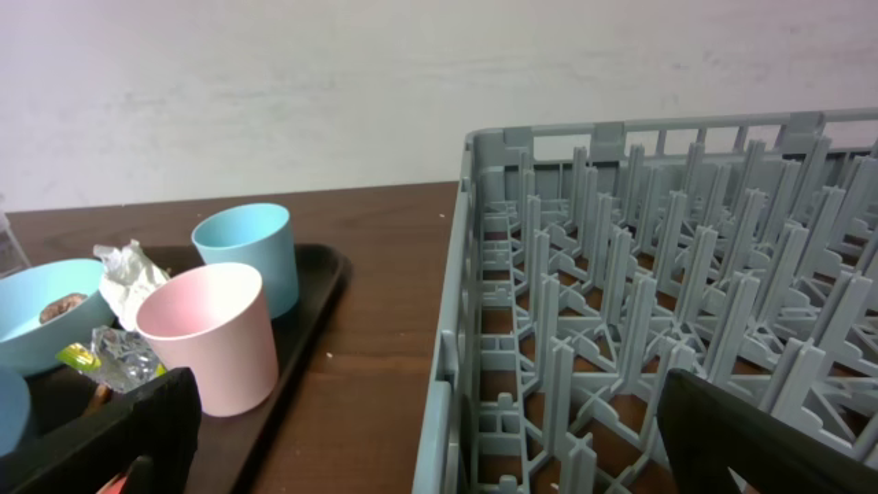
Q1. Which way should the gripper move sideways to back away from the white tissue, left or right, from the camera's view?
A1. Right.

Q2. Would it be wrong to say the gripper is to the right of the white tissue in the wrist camera image?
A2. No.

Q3. Dragging the brown tray at column 236, row 438 to the left in the image: away from the centre or toward the centre?
A3. Away from the centre.

